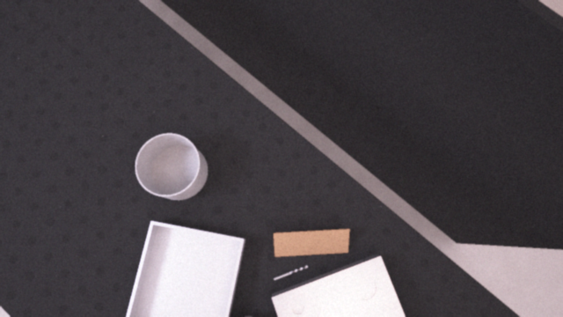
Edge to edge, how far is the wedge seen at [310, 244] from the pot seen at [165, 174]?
16.1 cm

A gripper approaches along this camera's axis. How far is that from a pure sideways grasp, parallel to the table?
78°

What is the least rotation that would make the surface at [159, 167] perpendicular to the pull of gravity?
0°

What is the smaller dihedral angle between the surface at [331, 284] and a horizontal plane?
0°

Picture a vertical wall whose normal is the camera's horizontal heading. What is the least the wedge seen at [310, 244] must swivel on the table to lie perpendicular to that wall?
84°

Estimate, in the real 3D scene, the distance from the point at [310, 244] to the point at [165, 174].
30.2 cm

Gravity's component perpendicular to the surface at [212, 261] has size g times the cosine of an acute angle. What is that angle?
0°

